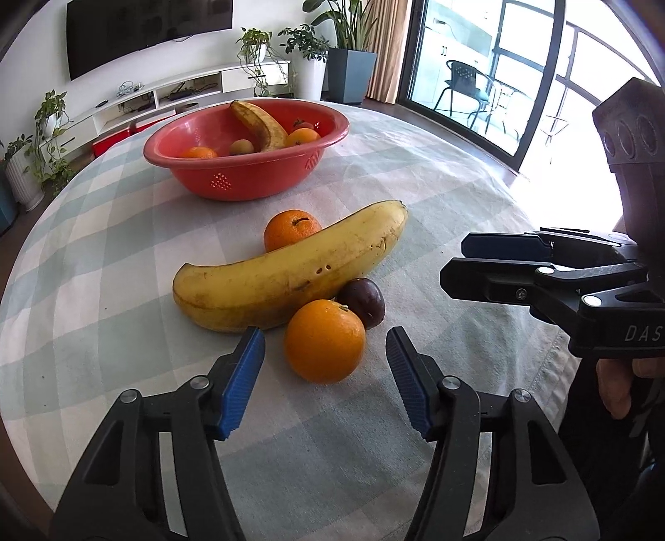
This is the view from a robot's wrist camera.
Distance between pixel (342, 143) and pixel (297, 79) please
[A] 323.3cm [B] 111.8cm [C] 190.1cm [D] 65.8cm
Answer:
C
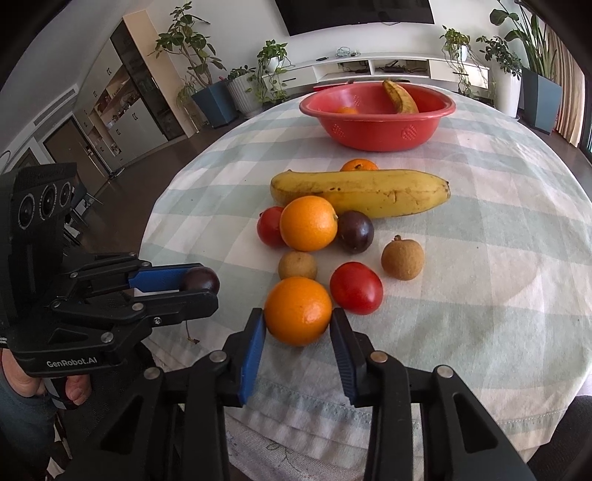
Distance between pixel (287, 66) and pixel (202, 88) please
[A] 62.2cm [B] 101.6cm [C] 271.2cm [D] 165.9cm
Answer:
B
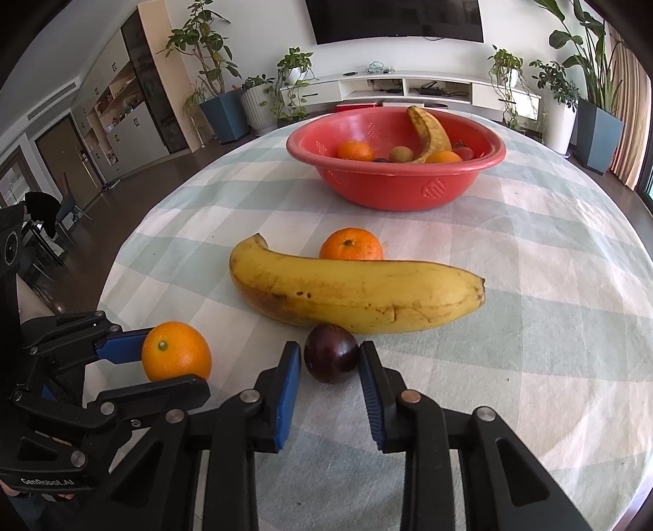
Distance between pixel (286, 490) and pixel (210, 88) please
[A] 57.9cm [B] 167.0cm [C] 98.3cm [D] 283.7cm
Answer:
D
